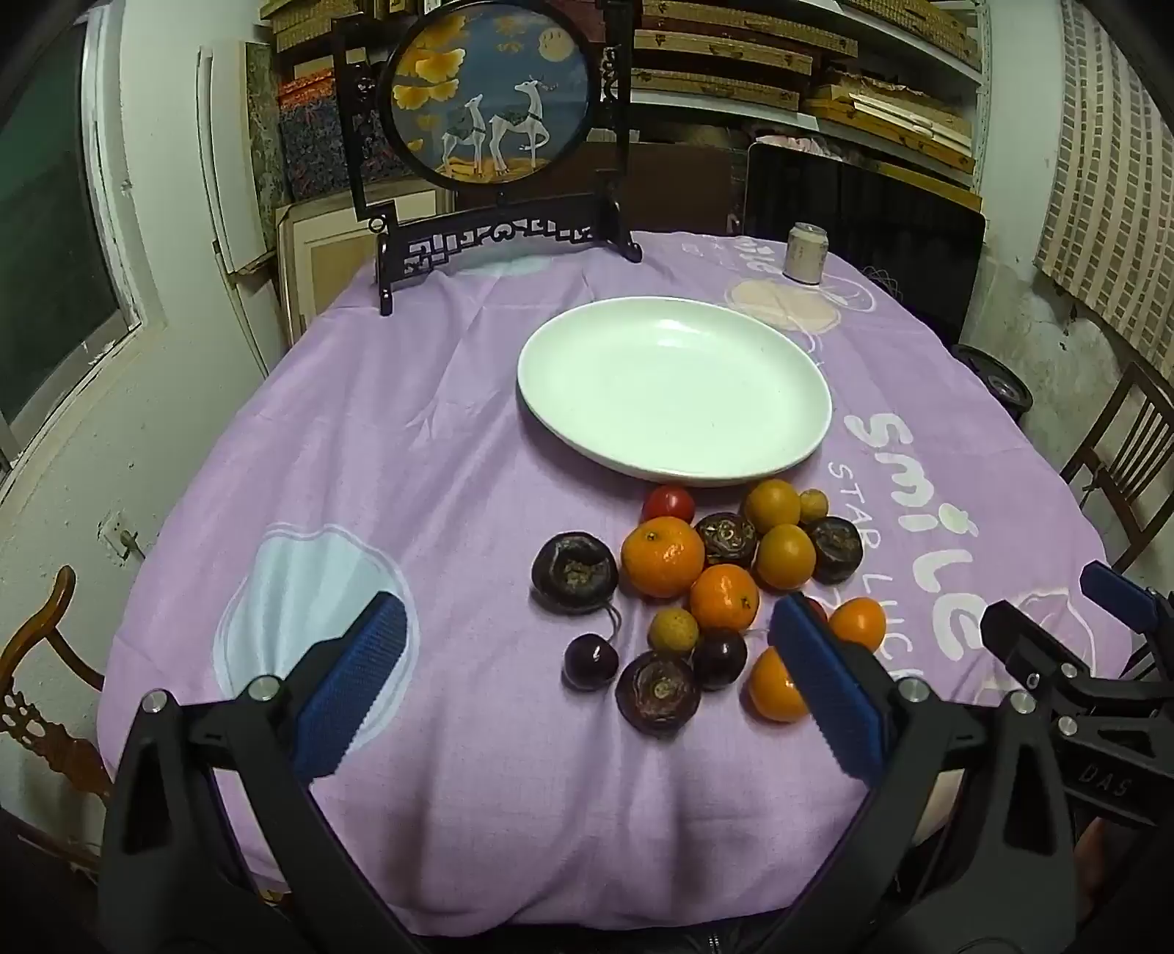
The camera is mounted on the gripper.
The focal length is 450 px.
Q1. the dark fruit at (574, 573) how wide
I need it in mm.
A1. 44 millimeters

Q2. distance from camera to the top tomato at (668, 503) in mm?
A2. 259 millimeters

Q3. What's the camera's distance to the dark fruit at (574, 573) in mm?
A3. 227 millimeters

